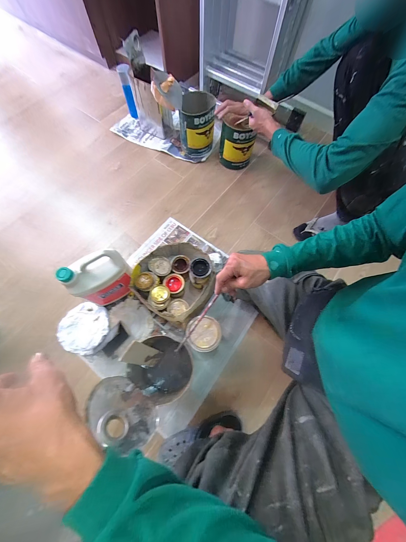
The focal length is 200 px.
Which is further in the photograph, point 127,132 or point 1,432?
point 127,132

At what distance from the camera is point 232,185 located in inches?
38.84

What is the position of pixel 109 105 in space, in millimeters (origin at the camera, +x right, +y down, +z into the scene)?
(-532, -943, 1155)

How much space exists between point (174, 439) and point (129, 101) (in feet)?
4.898

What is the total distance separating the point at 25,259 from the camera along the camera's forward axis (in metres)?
0.845

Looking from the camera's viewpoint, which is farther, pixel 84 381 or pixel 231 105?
pixel 231 105

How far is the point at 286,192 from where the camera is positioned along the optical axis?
965 millimetres

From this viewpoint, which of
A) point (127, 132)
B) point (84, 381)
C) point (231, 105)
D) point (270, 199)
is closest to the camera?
point (84, 381)

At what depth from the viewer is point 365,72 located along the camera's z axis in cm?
66.2

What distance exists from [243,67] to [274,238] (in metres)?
0.841

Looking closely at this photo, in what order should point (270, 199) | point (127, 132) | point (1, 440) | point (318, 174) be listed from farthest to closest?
1. point (127, 132)
2. point (270, 199)
3. point (318, 174)
4. point (1, 440)

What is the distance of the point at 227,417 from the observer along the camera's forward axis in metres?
0.611

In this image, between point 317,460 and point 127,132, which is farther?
point 127,132

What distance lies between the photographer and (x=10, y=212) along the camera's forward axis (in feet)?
3.062

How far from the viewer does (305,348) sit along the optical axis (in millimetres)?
421

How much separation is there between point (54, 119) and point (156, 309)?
1.219 m

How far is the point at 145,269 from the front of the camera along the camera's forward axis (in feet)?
2.398

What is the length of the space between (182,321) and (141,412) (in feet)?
0.904

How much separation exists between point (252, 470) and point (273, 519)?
4.5cm

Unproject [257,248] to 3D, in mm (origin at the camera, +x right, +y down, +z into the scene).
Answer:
(230, -97, 861)

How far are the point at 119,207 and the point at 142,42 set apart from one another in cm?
99.1

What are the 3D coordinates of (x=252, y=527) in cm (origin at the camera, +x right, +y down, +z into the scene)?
(4.9, 25.4, 20.1)

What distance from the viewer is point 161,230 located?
2.927 ft
